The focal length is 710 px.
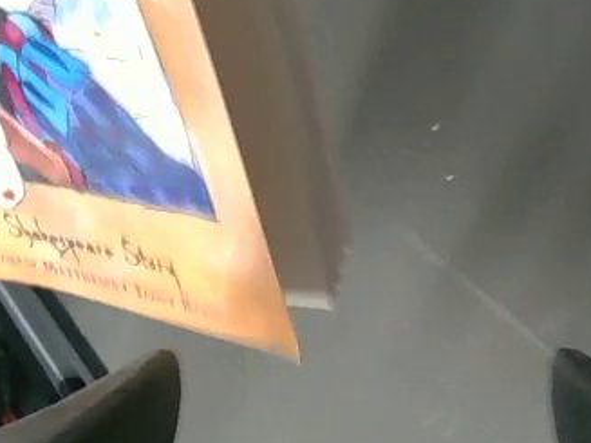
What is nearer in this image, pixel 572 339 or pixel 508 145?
pixel 572 339

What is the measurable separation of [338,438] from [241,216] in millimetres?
178

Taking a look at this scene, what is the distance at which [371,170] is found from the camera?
297 millimetres

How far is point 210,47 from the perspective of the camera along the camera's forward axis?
0.135 m

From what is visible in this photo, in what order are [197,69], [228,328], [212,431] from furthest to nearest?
[212,431] > [228,328] > [197,69]

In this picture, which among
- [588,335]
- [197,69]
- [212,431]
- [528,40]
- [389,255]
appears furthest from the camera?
[212,431]

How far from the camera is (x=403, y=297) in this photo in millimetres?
281

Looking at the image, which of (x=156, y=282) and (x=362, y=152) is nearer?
(x=156, y=282)

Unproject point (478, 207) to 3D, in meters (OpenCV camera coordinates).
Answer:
(0.068, -0.005, 0.260)

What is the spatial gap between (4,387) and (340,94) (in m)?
0.318

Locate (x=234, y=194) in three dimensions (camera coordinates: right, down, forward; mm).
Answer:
(-12, -5, 151)

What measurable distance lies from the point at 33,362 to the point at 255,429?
217 millimetres

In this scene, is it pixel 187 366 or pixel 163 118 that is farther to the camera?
pixel 187 366

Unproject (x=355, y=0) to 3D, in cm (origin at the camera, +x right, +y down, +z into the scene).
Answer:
(2.6, -9.4, 31.0)

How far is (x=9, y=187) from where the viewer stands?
0.615 feet

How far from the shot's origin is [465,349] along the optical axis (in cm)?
25.9

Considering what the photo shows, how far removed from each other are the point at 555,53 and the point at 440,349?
4.59 inches

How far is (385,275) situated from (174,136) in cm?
15.6

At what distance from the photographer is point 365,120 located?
0.301m

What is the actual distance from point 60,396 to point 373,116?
29.6cm

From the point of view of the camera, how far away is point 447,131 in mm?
272

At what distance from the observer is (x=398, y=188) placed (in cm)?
28.6

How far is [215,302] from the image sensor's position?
170mm
